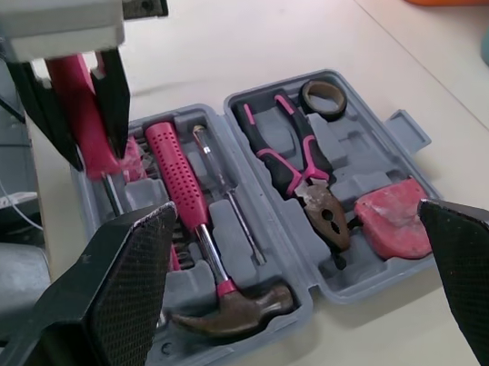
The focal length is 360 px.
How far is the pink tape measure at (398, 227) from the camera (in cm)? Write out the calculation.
Physical size ≈ 5.8 cm
Edges: (384, 186), (409, 259)
Size in the image = √((409 − 384)² + (259 − 186)²) = 77 px
Distance = focal length × physical size / size in the image = 360 × 5.8 / 77 = 27.1 cm
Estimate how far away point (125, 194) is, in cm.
26.2
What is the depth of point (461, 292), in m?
0.081
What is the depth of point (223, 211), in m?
0.260
